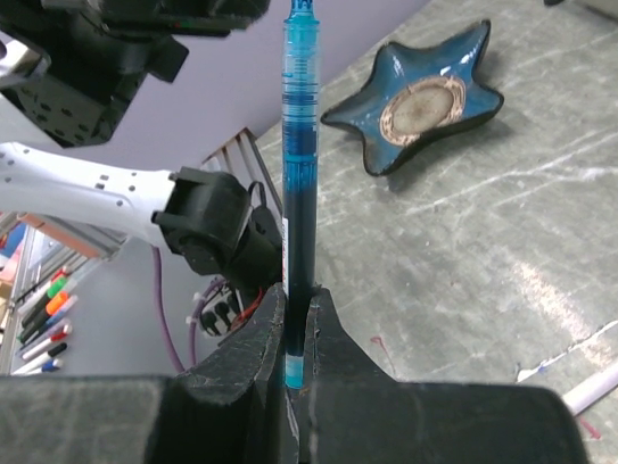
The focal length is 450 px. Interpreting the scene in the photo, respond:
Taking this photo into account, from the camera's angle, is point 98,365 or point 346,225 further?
point 98,365

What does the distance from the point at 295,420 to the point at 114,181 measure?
421mm

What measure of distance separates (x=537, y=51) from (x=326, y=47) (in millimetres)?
306

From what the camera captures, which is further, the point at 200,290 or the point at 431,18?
the point at 431,18

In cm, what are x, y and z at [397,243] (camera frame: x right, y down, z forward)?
(8.8, 1.2, 44.4)

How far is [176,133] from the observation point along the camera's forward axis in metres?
0.699

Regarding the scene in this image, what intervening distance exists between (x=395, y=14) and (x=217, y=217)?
45.7 cm

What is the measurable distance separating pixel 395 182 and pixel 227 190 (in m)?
0.185

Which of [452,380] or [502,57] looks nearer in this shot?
[452,380]

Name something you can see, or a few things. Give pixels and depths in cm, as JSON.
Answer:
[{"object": "star dish", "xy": [417, 105], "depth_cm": 52.7}, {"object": "blue pen", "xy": [299, 142], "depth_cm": 11.6}]

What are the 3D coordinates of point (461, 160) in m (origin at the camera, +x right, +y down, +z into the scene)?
(0.156, -0.073, 0.456)

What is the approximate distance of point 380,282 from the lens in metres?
0.432

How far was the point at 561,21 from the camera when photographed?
0.485 metres

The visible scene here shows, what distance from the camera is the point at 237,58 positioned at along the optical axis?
0.650 meters

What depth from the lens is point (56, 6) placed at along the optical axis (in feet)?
0.508

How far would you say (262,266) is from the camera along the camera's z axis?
18.88 inches

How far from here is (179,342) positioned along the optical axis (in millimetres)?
540

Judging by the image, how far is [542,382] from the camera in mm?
309
